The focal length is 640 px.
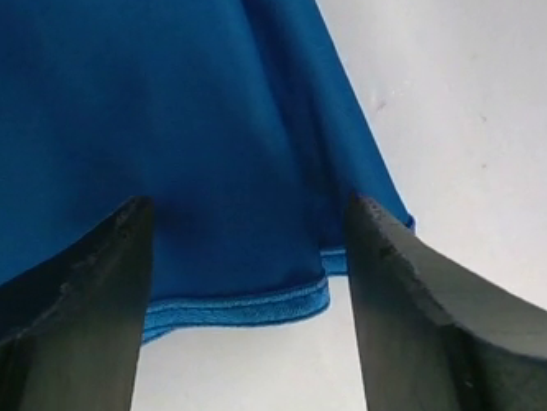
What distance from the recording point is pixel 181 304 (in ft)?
0.508

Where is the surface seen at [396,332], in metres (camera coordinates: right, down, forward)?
(0.018, 0.019, 0.099)

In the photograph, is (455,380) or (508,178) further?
(508,178)

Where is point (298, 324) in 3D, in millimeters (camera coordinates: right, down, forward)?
(6, 32, 183)

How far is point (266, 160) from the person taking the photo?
0.463 ft

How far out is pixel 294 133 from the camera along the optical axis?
5.64 inches

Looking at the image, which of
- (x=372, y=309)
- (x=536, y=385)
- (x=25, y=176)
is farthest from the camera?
(x=25, y=176)

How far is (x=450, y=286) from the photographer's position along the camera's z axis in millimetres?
95

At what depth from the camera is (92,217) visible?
144 mm

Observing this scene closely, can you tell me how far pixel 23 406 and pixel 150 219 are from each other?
7.2 cm

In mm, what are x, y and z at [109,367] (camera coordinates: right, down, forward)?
(-26, 25, 105)

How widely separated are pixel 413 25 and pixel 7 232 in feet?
0.355

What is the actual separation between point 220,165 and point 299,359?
2.82 inches

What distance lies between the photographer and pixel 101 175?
0.462 ft

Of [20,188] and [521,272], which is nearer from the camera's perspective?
[20,188]

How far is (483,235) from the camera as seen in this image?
0.187m

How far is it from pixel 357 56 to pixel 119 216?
7.0 centimetres

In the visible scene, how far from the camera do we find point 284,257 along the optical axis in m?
0.150

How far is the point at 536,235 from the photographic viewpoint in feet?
0.631

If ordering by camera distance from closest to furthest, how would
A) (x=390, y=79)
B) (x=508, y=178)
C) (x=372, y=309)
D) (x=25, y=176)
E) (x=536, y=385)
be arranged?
1. (x=536, y=385)
2. (x=372, y=309)
3. (x=25, y=176)
4. (x=390, y=79)
5. (x=508, y=178)

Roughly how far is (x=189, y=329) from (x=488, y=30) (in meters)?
0.110
